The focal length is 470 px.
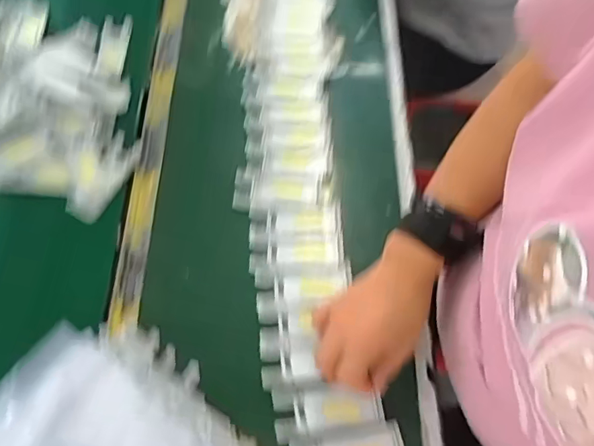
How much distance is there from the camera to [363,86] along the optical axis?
2.177 feet

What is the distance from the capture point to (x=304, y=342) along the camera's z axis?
492 mm

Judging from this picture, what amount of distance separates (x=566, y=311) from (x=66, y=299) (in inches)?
21.19

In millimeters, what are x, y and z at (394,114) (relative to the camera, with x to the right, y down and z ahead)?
(133, -147, 639)

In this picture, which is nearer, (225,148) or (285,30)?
(225,148)

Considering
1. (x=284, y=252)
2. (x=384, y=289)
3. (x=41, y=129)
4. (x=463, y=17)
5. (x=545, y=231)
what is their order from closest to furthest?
(x=545, y=231) → (x=384, y=289) → (x=284, y=252) → (x=41, y=129) → (x=463, y=17)

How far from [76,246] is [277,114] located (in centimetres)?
30.6

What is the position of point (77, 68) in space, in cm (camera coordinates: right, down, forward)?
(-30.9, -21.8, 66.4)

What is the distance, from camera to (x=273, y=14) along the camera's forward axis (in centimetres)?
71.9

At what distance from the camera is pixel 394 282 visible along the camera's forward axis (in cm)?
39.3

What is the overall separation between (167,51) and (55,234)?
0.31 m

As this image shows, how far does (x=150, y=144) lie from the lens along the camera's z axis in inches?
23.73

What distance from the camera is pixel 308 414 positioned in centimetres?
47.2

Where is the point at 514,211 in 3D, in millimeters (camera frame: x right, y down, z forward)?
(130, -7, 281)

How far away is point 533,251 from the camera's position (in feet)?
0.82

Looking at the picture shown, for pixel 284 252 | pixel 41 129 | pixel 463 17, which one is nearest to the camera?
pixel 284 252

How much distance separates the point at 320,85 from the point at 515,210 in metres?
0.42

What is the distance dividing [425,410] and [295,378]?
0.445 feet

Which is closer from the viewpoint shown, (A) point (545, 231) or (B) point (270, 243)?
(A) point (545, 231)

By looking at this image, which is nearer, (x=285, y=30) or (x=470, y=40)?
(x=285, y=30)

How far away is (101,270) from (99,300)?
38mm

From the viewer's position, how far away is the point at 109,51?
0.69 meters

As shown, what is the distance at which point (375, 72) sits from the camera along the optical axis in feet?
2.23
